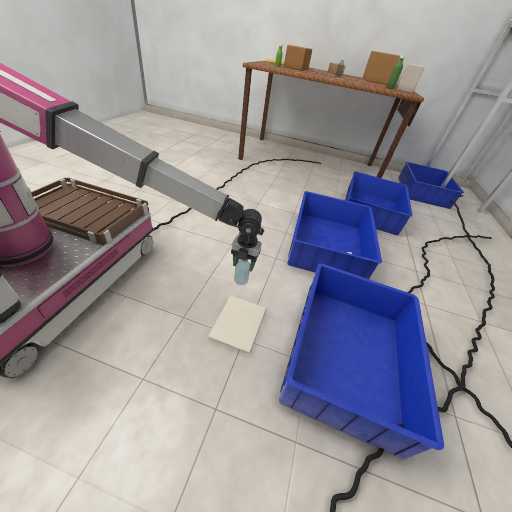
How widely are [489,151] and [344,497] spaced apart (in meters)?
3.568

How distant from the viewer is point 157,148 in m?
2.648

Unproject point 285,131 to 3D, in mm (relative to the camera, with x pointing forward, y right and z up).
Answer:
(3263, 381, 1610)

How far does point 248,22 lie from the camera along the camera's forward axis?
2.718m

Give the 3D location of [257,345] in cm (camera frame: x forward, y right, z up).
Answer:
(112.3, 0.7, -39.8)

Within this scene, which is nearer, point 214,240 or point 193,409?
point 193,409

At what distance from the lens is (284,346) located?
113.7 cm

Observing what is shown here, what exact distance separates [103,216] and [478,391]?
6.266ft

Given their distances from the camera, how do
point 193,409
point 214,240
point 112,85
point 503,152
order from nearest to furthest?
point 193,409, point 214,240, point 503,152, point 112,85

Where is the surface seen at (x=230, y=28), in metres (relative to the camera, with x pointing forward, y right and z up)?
(2.795, -0.282, 2.520)

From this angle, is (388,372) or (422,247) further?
(422,247)

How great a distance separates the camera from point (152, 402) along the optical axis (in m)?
0.904

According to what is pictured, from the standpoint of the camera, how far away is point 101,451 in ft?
2.579

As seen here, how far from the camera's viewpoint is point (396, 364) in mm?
1132

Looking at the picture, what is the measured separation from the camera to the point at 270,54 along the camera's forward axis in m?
2.827

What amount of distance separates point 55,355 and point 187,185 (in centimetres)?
86.5

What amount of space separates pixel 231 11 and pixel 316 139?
161.8cm

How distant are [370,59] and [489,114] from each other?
1.132 m

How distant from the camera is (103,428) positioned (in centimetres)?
83.0

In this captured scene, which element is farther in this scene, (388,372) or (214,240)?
(214,240)

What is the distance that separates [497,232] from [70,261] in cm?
314.9

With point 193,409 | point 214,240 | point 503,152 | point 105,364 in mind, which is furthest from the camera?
point 503,152

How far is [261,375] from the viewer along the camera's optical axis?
102.6 cm
